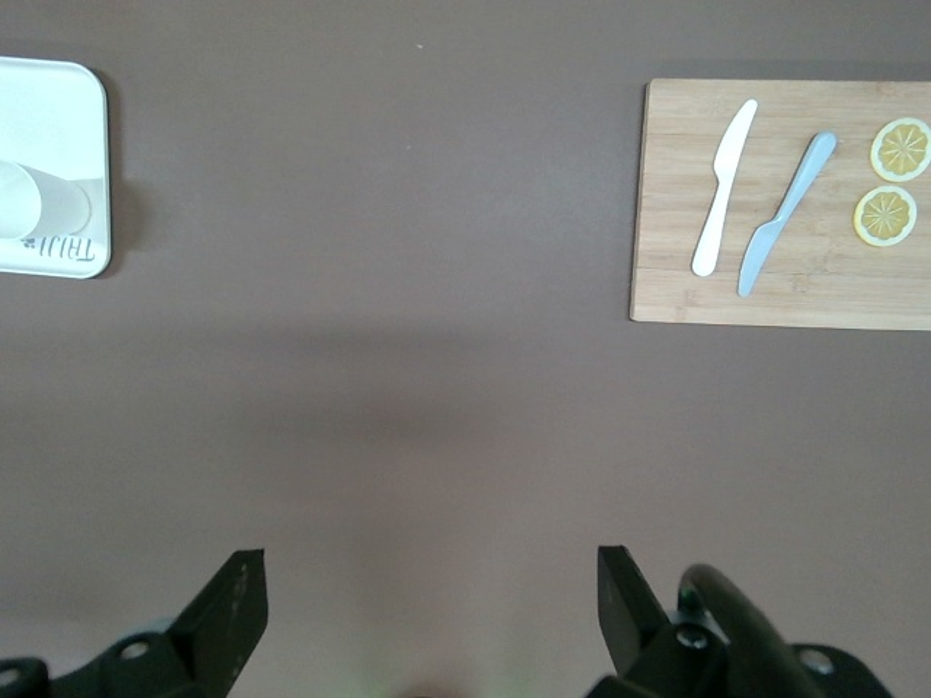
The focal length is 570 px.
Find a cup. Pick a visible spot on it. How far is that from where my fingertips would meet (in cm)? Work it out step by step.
Where the fingertips would meet: at (431, 556), depth: about 16.4 cm
Cup: at (22, 201), depth: about 54.7 cm
Ahead = object depth - fingertip depth = 54.7 - 16.4 = 38.3 cm
Right of the fingertips: about -42.7 cm
Down from the fingertips: about -20.7 cm
Total distance = sqrt(ahead^2 + right^2 + down^2) = sqrt(38.3^2 + (-42.7)^2 + (-20.7)^2) = 61.0 cm
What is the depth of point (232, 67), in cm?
57.6
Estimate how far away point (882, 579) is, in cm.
63.6
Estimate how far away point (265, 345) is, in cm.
62.4
